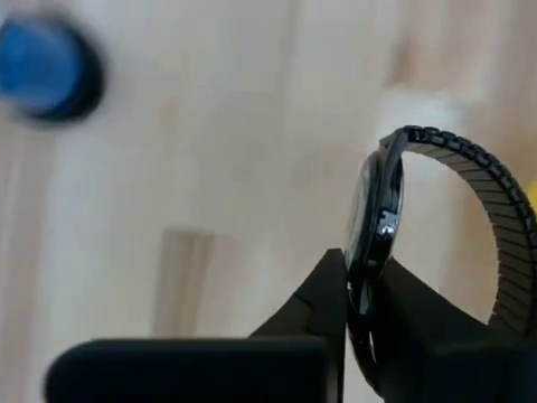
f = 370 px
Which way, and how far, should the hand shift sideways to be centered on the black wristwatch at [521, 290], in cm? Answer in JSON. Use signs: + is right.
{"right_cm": 4.1}
